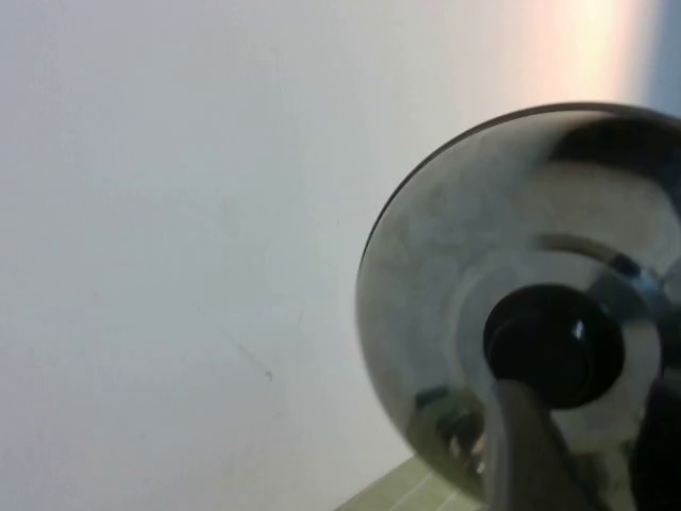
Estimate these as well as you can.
**How far would I have to move to get from the surface at (159, 332) to the surface at (97, 168) in a straight line?**
13.3 cm.

**is the surface at (560, 257) further away than 8 cm from cam
(yes/no)**
Yes.

**Seen from the camera, which is farther off, the surface at (159, 332) or the surface at (53, 117)?**
The surface at (159, 332).

**Compare the depth of the surface at (181, 425) and the surface at (97, 168); which is closer to the camera?**
The surface at (97, 168).

**How far back from the lens is the surface at (338, 71)?**
50.2 cm.

